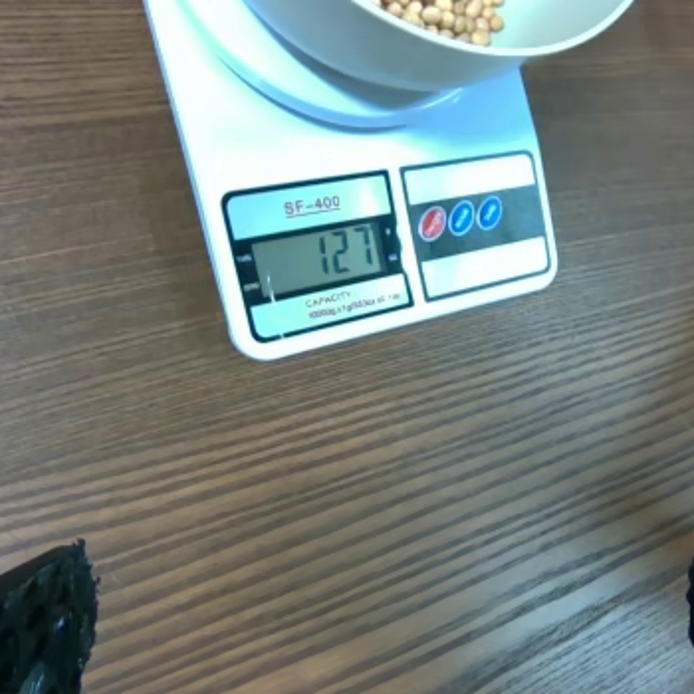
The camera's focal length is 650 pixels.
[INFO] the scale seen at [369, 185] offset from fingertips: Left by 0.02 m, up by 0.02 m and forward by 0.19 m.
[INFO] the bowl seen at [381, 50] offset from fingertips: Left by 0.01 m, up by 0.07 m and forward by 0.14 m.
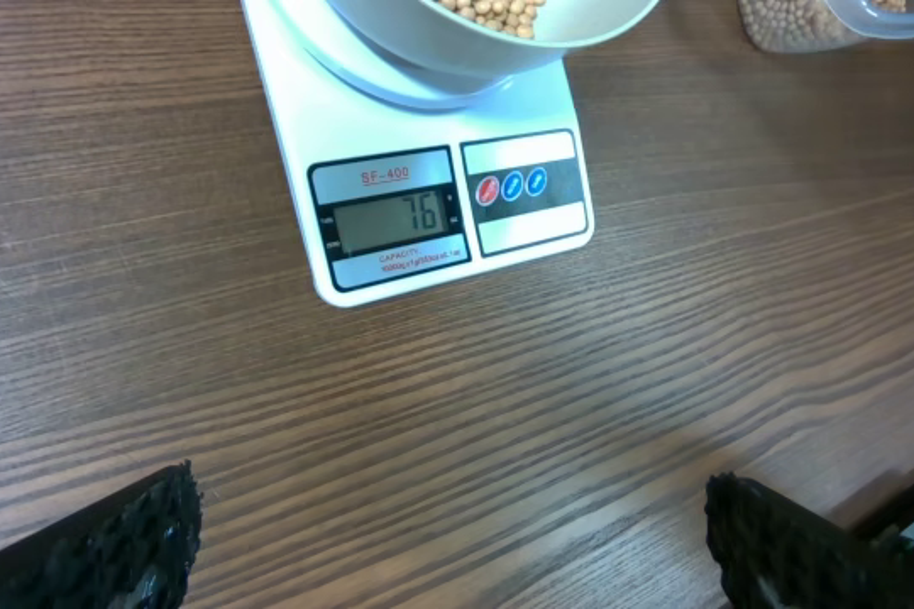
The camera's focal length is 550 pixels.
[INFO] the bowl seen at [410, 26] offset from fingertips: Left by 0.02 m, up by 0.08 m and forward by 0.14 m.
[INFO] the scale seen at [437, 163] offset from fingertips: Left by 0.01 m, up by 0.02 m and forward by 0.19 m.
